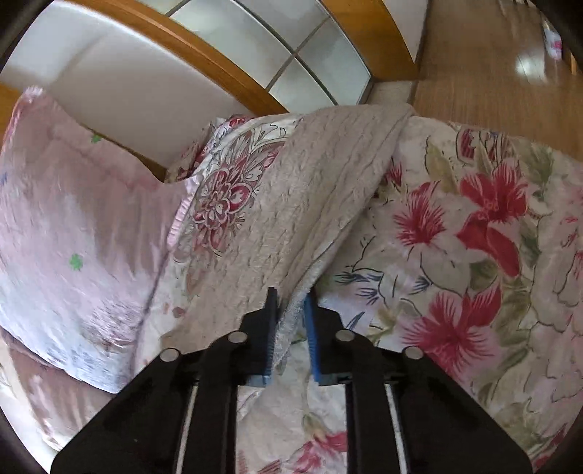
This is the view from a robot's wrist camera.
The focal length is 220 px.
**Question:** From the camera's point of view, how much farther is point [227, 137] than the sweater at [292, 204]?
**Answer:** 12.5cm, approximately.

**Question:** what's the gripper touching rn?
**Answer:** beige fabric item on the bed

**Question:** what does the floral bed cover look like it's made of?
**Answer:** fabric

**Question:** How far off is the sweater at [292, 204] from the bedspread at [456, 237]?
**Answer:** About 10.9cm.

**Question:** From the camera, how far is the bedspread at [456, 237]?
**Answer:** 9.1cm.

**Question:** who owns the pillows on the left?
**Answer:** can't tell from the photo

